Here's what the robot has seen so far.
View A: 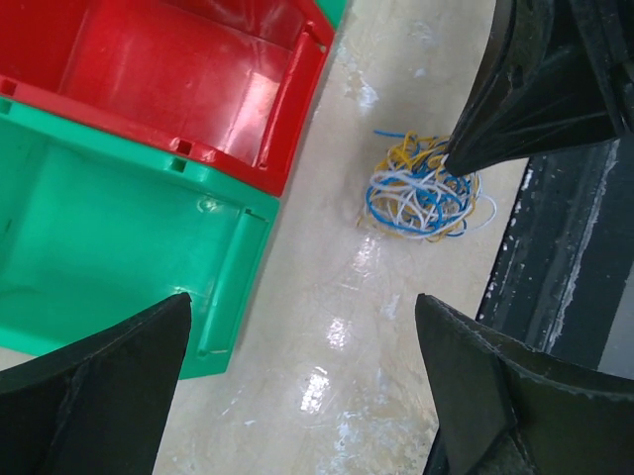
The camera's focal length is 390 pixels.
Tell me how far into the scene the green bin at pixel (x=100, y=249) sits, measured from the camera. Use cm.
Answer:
26.8
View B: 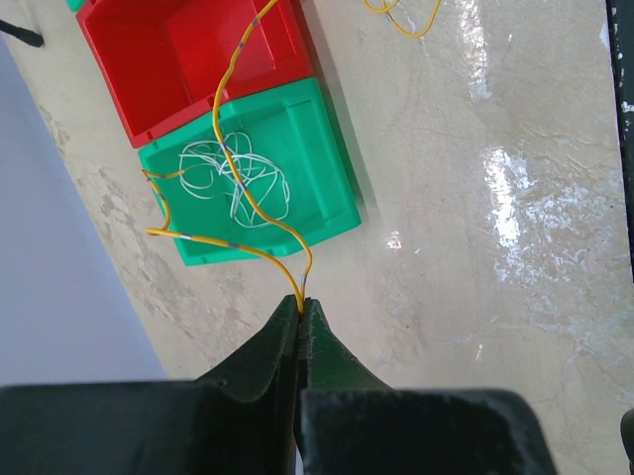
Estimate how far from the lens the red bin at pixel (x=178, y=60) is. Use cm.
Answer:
38.3
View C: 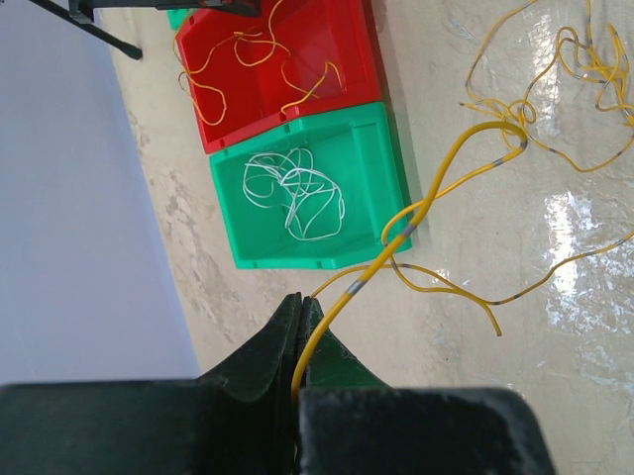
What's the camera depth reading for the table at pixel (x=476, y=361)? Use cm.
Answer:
33.4
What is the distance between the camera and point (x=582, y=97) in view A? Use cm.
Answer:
16.1
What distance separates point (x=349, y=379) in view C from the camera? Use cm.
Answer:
7.5
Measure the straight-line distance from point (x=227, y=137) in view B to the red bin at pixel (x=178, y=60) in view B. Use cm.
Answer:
9.5
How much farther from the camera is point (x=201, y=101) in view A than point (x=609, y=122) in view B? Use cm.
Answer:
5.1
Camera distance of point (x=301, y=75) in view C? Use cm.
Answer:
37.5
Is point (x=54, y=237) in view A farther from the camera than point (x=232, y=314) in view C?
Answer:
no
